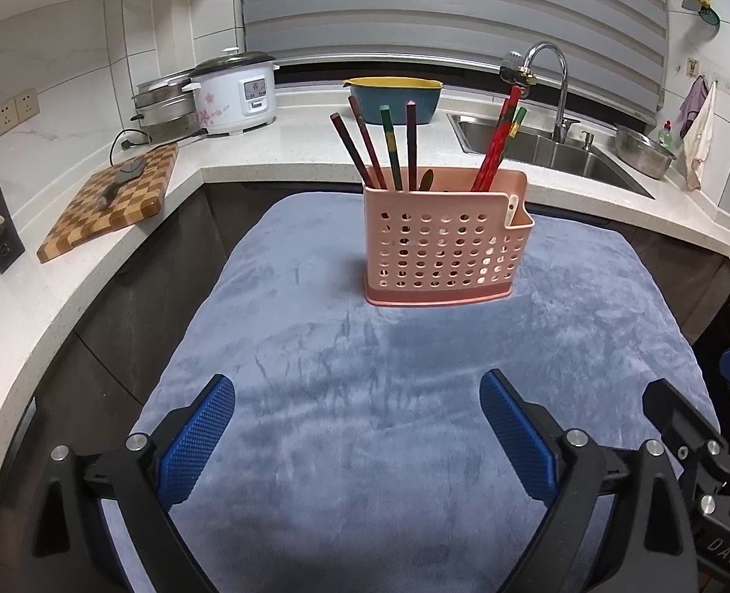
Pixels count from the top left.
[request] Point <221, 82> — depth? Round it.
[reply] 62 cm
[request] Which is nearer to the camera, would you say: point <417, 127> or point <363, 554>?
[reply] Point <363, 554>
[request] How far from the camera would you say point <230, 229> is? Round it.
[reply] 71 cm
[request] Can you tell me whether point <198, 213> or point <374, 282> is closer to the camera?
[reply] Point <374, 282>
[request] How far off is point <423, 51> from whoever took this picture? Round it.
[reply] 83 cm
